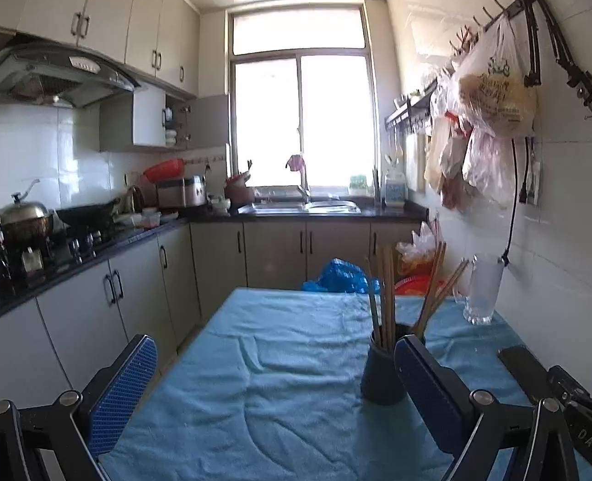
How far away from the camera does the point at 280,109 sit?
208.1 cm

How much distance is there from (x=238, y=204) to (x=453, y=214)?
1.388 m

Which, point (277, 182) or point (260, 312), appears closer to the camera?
point (260, 312)

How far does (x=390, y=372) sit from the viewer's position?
33.2 centimetres

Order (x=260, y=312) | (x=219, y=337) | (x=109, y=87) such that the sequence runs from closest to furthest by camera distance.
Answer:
(x=219, y=337) < (x=260, y=312) < (x=109, y=87)

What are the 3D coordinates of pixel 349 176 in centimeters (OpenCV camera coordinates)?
(41.1, -48.9, 208.1)

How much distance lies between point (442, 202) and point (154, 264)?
1.399 meters

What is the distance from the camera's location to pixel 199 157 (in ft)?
6.915

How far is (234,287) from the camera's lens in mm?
1749

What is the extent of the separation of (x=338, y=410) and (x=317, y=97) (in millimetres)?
2169

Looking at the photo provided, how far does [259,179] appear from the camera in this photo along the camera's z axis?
2.225 meters

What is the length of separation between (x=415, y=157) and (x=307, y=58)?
1.211m

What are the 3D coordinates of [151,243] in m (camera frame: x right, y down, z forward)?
(-0.712, 0.010, 1.260)

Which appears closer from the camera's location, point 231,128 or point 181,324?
point 181,324

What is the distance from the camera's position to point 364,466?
0.244 metres

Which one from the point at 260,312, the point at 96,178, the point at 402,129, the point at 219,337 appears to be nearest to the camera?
the point at 219,337

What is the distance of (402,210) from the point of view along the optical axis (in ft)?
5.755

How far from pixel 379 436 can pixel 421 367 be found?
296mm

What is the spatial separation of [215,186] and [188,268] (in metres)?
0.766

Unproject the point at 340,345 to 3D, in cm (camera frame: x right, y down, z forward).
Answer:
(8.7, 19.7, 50.3)

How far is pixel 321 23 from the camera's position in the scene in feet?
6.055

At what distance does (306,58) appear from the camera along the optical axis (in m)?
1.949

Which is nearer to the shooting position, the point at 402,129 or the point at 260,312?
the point at 260,312
